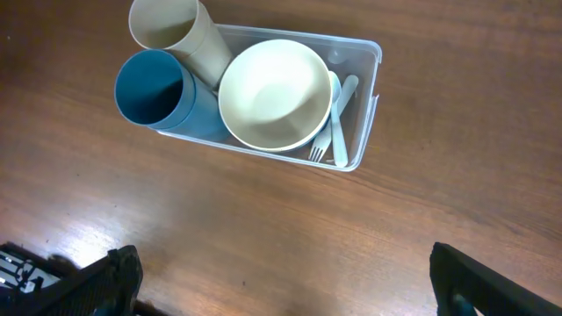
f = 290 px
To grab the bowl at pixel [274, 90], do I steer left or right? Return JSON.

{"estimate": "left"}

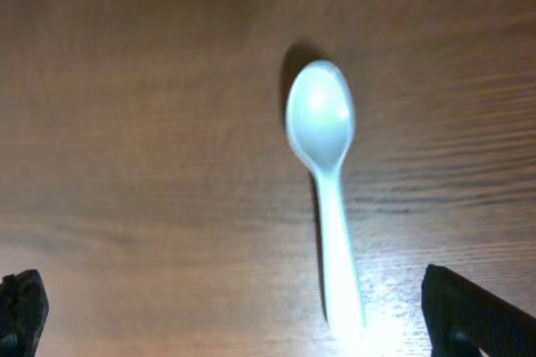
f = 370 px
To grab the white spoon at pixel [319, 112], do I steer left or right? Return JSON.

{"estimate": "right"}

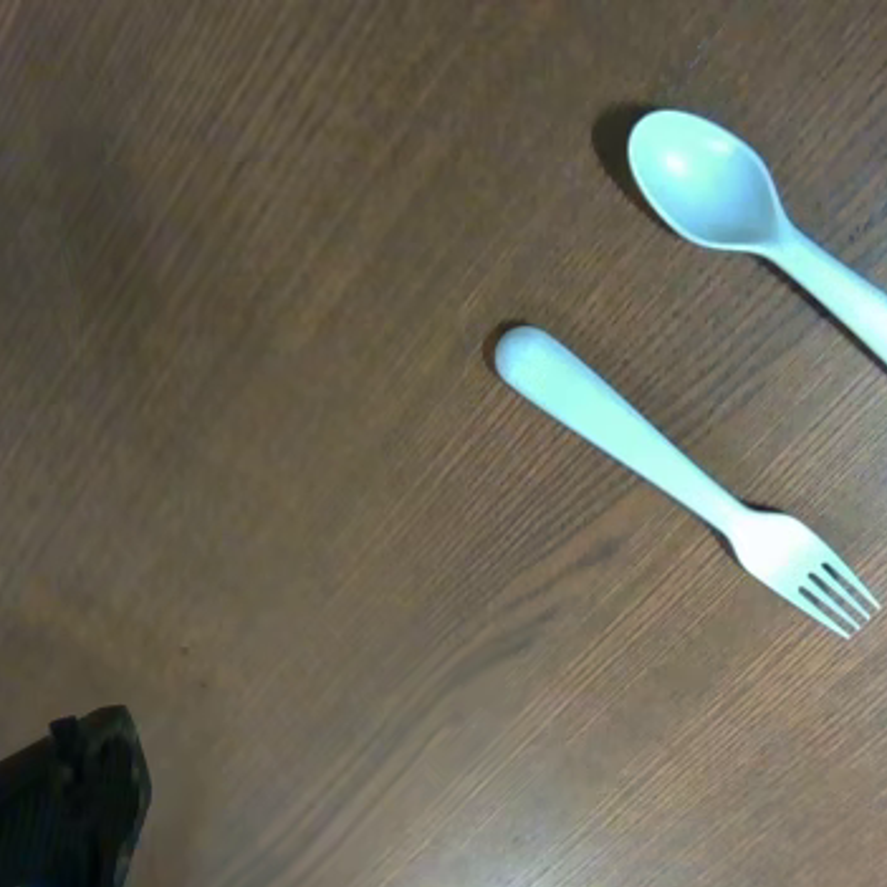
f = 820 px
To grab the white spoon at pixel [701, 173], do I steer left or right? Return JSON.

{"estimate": "right"}

